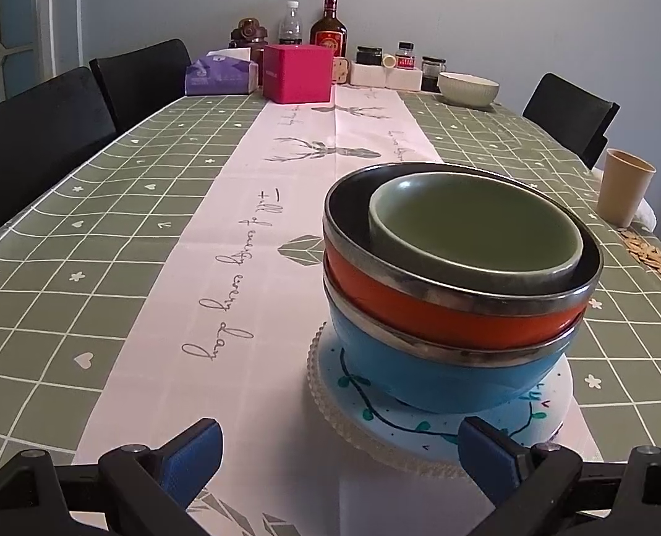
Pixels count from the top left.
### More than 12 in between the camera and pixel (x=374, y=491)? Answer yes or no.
no

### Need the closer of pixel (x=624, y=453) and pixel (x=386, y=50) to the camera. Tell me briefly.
Pixel (x=624, y=453), by the look of it.

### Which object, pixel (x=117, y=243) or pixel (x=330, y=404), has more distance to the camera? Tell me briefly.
Pixel (x=117, y=243) is more distant.

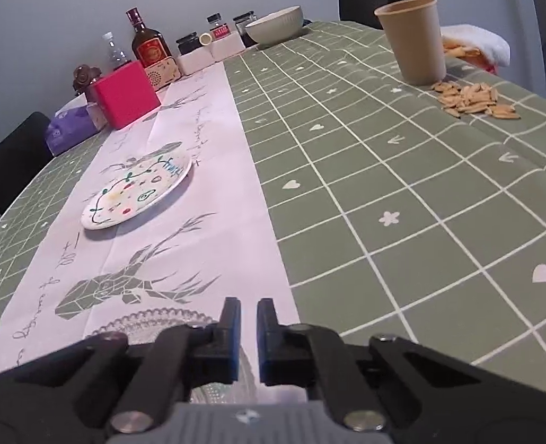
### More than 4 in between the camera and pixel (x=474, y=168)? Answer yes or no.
yes

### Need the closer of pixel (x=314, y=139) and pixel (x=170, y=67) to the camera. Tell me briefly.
Pixel (x=314, y=139), by the look of it.

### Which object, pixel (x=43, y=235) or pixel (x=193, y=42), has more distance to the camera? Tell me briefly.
Pixel (x=193, y=42) is more distant.

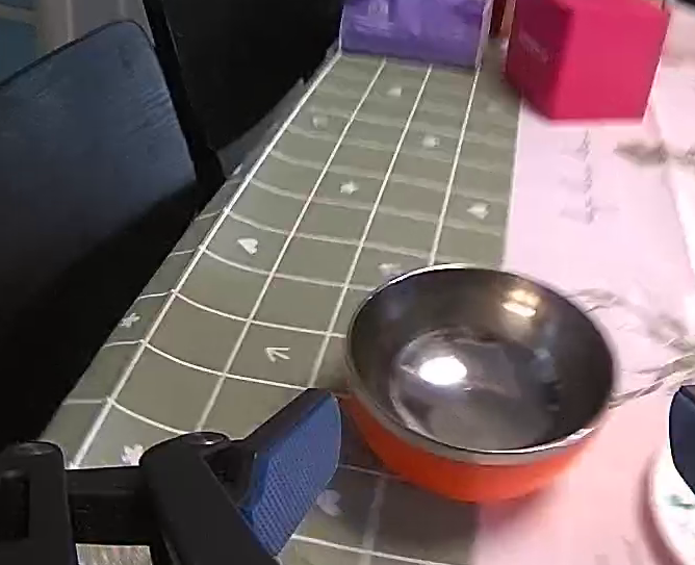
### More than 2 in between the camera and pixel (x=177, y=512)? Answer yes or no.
yes

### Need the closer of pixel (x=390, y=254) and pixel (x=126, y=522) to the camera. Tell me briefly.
Pixel (x=126, y=522), by the look of it.

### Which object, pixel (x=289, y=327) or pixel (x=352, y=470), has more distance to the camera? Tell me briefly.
Pixel (x=289, y=327) is more distant.

